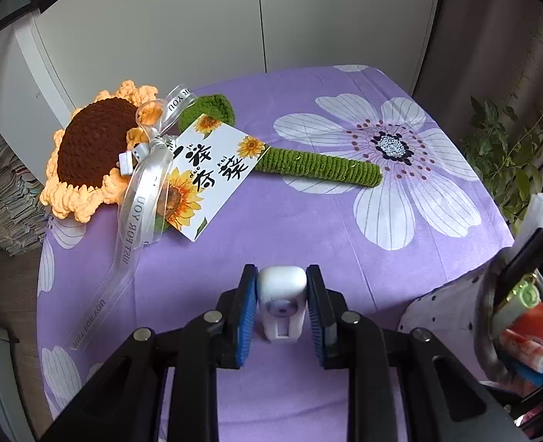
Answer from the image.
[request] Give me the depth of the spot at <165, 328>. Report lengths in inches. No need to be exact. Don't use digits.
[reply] seven inches
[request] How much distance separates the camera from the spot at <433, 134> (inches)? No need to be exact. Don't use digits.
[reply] ten inches
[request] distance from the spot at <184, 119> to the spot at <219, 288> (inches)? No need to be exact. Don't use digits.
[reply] seven inches
